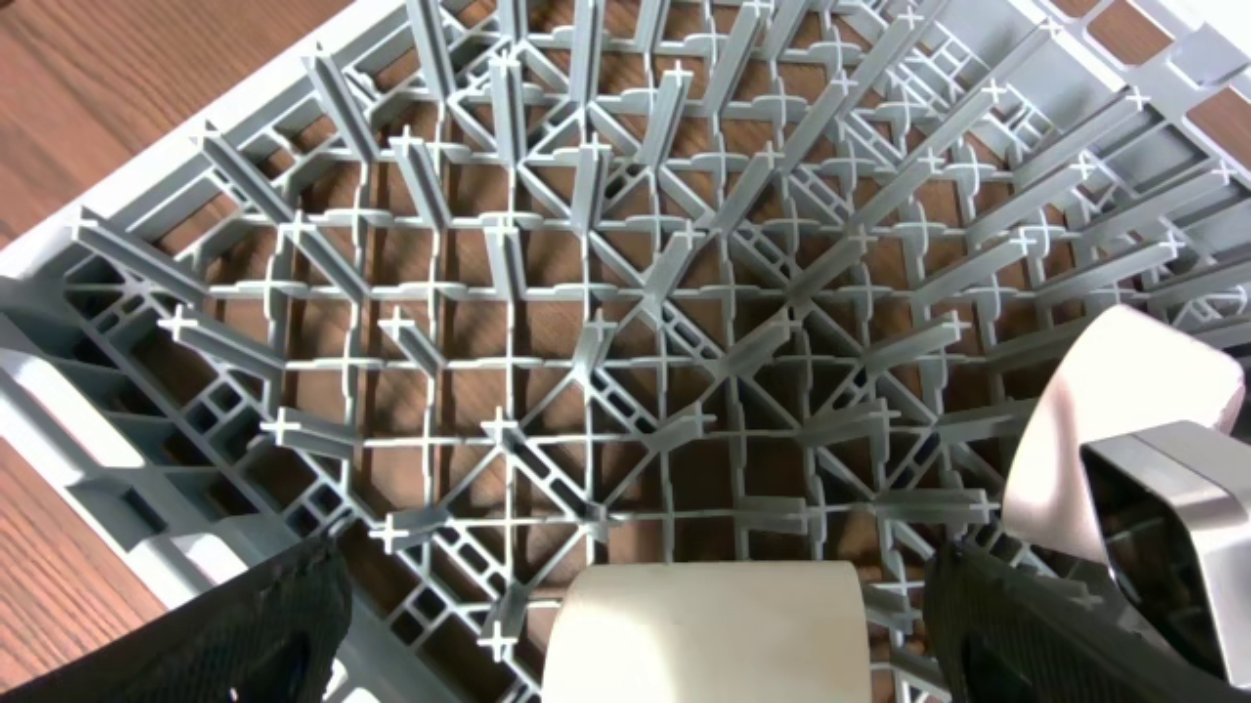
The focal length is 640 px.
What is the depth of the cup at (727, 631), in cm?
17.4
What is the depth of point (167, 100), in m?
0.339
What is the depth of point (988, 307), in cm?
35.5
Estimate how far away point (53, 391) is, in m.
0.233
